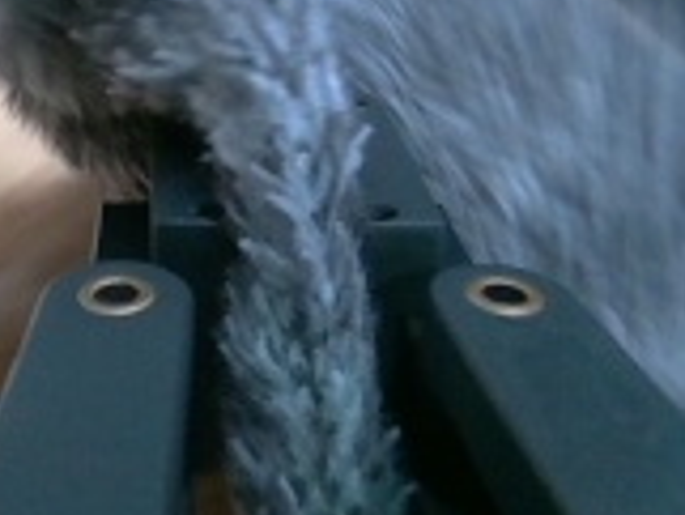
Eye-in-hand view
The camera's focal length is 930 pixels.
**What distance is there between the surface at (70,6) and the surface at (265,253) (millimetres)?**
40

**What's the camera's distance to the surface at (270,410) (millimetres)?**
82

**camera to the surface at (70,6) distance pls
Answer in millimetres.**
102

